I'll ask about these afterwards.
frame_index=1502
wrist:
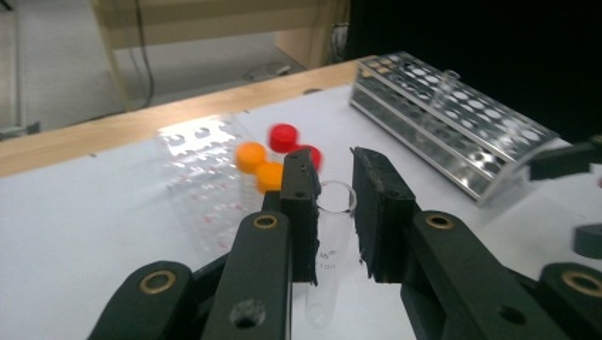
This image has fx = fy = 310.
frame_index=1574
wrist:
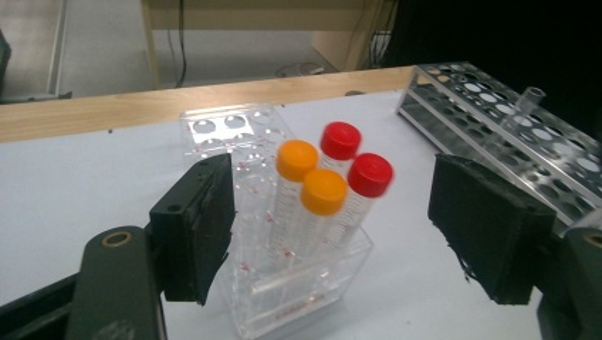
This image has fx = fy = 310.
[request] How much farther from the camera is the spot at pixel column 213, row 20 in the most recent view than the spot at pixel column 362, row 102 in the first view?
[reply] 901 millimetres.
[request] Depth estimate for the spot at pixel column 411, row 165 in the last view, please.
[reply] About 359 millimetres.
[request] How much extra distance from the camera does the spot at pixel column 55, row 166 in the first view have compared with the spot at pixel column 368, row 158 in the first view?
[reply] About 233 millimetres.
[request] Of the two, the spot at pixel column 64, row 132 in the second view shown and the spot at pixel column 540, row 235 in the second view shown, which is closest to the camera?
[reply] The spot at pixel column 540, row 235 in the second view shown.
